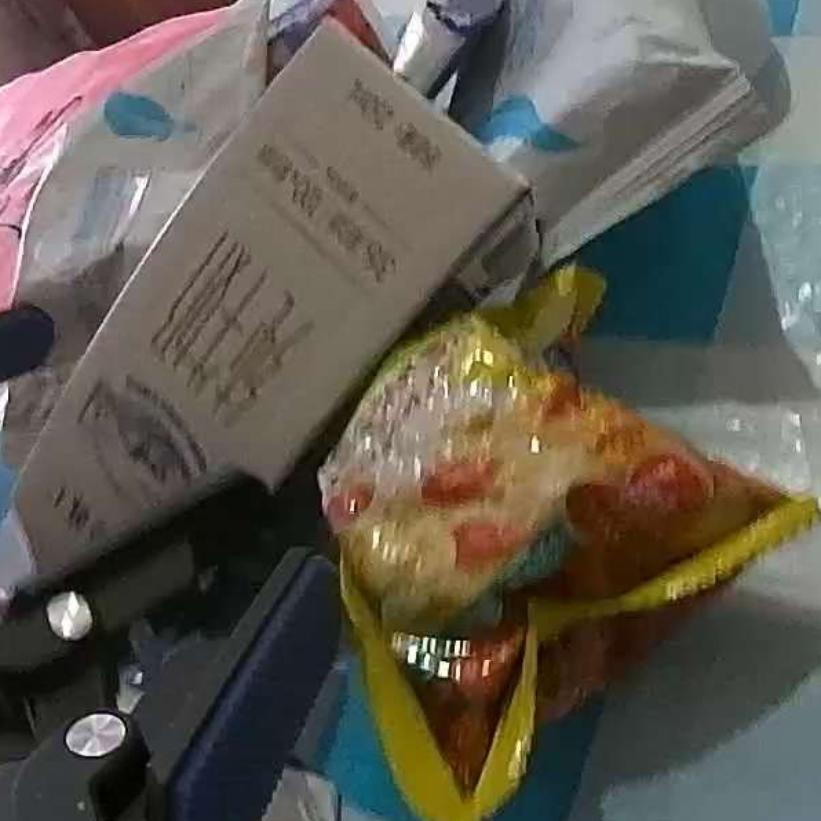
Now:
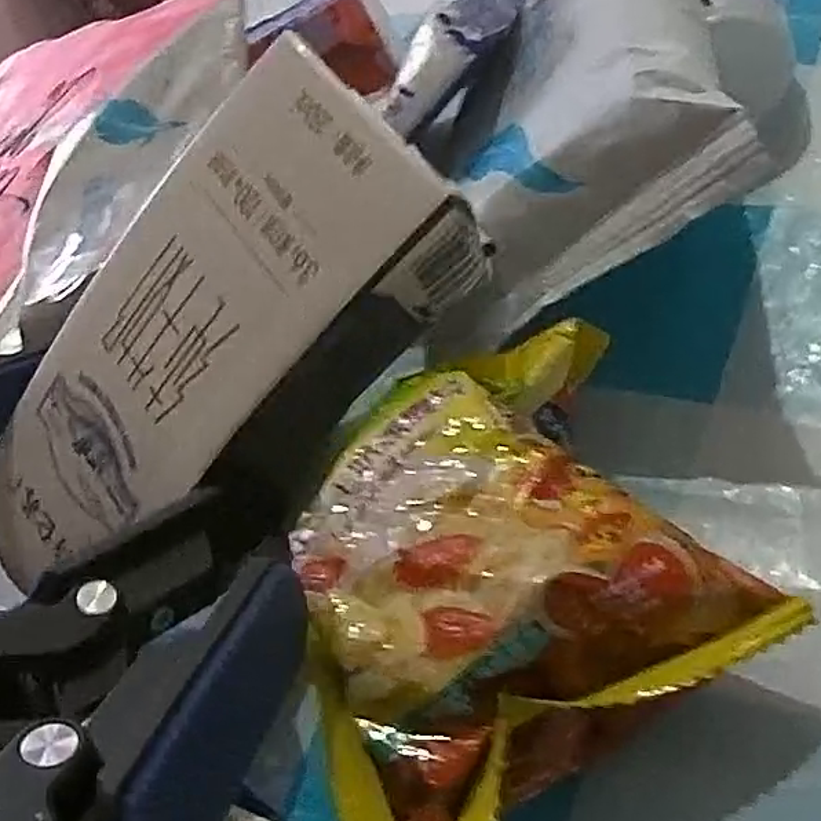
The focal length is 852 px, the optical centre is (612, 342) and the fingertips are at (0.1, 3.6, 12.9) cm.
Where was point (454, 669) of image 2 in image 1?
[485, 580]
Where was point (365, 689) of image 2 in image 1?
[400, 608]
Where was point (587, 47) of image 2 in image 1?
[586, 20]
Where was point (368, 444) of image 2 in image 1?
[388, 382]
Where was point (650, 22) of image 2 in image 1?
out of view
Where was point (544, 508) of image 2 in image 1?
[560, 428]
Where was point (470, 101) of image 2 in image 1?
[463, 81]
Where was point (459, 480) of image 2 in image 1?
[476, 408]
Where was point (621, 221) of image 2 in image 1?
[629, 174]
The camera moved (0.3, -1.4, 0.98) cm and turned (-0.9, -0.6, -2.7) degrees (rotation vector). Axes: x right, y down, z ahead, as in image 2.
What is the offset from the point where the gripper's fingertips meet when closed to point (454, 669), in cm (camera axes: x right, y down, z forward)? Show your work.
Match in image 1: (485, 580)
Lens distortion: too large to triangulate
Depth ≈ 11.2 cm
Right of the camera ≈ -2.2 cm
Down from the camera ≈ 4.6 cm
From the fingertips = (right, down, depth) − fingertips = (-2.2, 4.6, 11.2) − (0.1, 3.6, 12.9) = (-2.3, 1.0, -1.7) cm
If I closed now, would that point be between the fingertips? maybe
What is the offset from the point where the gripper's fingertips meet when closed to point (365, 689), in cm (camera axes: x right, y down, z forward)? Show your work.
Match in image 1: (400, 608)
Lens distortion: too large to triangulate
Depth ≈ 11.4 cm
Right of the camera ≈ -3.6 cm
Down from the camera ≈ 5.1 cm
From the fingertips = (right, down, depth) − fingertips = (-3.6, 5.1, 11.4) − (0.1, 3.6, 12.9) = (-3.7, 1.5, -1.5) cm
If I closed now, would that point be between the fingertips? maybe
